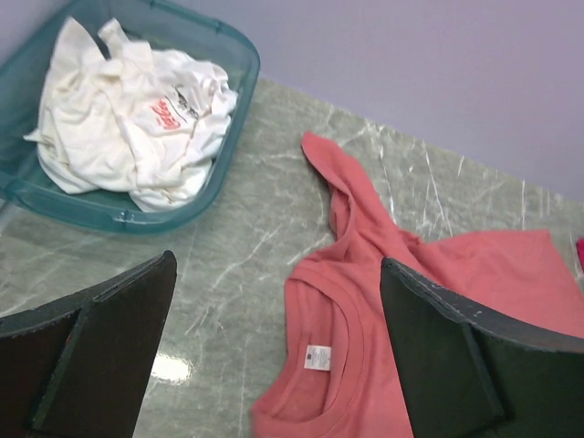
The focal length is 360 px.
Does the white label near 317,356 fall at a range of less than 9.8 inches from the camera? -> no
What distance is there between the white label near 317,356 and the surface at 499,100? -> approximately 21 inches
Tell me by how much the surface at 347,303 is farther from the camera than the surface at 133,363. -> approximately 13 inches
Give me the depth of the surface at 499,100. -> approximately 24 inches
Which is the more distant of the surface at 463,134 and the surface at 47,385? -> the surface at 463,134
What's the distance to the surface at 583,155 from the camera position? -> approximately 26 inches
